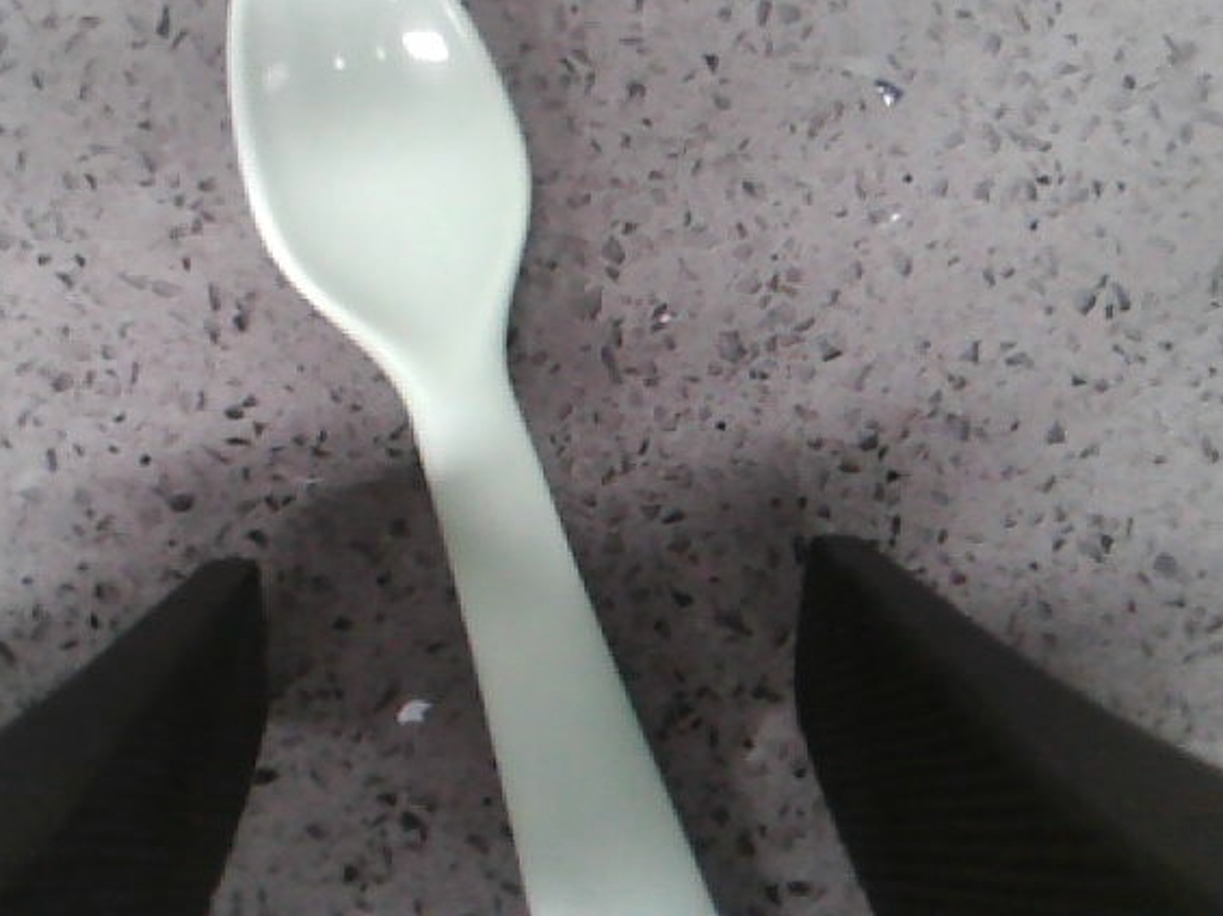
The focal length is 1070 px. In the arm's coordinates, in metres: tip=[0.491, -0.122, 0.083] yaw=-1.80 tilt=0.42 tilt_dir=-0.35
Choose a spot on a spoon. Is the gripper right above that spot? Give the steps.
Spoon: pixel (373, 124)
Spot straight below the gripper: (515, 596)
Gap right in the picture ≈ -0.018 m
Gap up in the picture ≈ 0.059 m
Picture right, in the arm's axes = (cos(yaw), sin(yaw)) = (cos(-1.80), sin(-1.80)) = (-0.227, -0.974)
Picture up, in the arm's axes = (-sin(yaw), cos(yaw)) = (0.974, -0.227)
Move = gap right × picture right + gap up × picture up = -0.018 × (-0.227, -0.974) + 0.059 × (0.974, -0.227) = (0.062, 0.004) m
New position = tip + move = (0.491, -0.122) + (0.062, 0.004) = (0.553, -0.118) m
Distance to move = √(0.062² + 0.004²) = 0.062 m
Lined up (within 0.02 m)? 0.062 ≥ 0.02, so no
